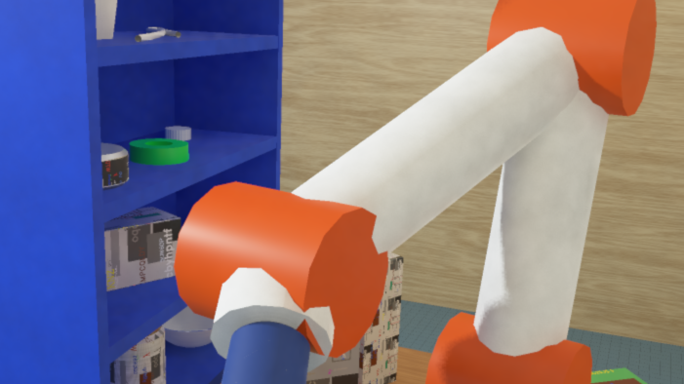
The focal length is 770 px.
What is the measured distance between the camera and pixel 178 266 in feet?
1.865

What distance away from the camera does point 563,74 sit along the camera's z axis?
0.638 meters

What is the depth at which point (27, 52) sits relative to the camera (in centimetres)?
67.5

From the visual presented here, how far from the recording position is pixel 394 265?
3.220ft

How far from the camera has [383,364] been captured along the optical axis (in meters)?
1.007

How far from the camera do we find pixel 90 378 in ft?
2.403

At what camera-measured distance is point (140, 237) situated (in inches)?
35.32

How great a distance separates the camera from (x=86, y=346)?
72.6cm

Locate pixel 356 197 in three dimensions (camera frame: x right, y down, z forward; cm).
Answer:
(1.1, 0.4, 56.7)

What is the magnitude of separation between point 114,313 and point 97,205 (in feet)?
0.566

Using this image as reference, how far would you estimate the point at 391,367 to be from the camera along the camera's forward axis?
40.12 inches

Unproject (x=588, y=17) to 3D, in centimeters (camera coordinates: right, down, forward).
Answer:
(20.4, -14.5, 63.6)

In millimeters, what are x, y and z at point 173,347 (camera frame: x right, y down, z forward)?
(-233, 215, 1070)

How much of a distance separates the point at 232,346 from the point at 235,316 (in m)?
0.020
